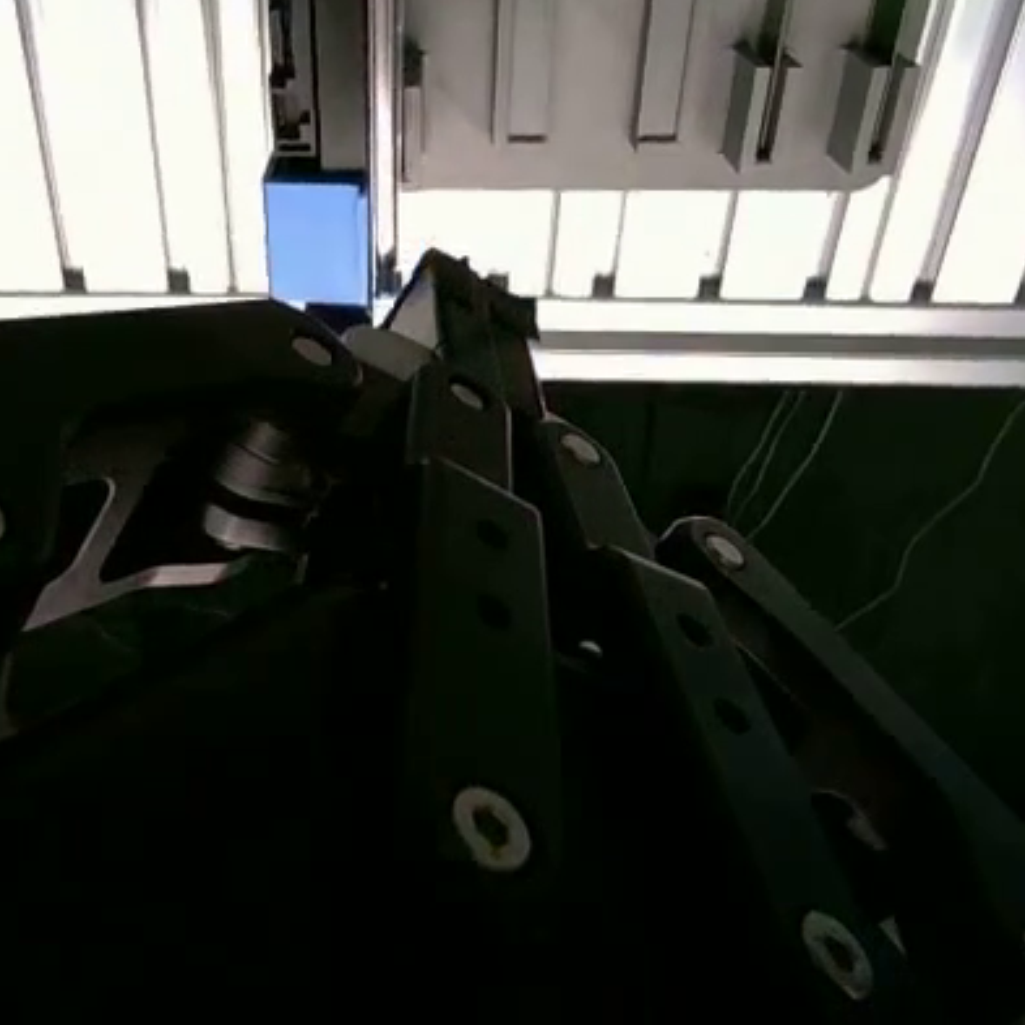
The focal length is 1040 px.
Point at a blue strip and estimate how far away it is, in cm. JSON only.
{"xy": [316, 220], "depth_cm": 20.5}
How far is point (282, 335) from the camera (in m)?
0.114
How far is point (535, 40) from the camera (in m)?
0.324
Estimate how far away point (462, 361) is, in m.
0.139
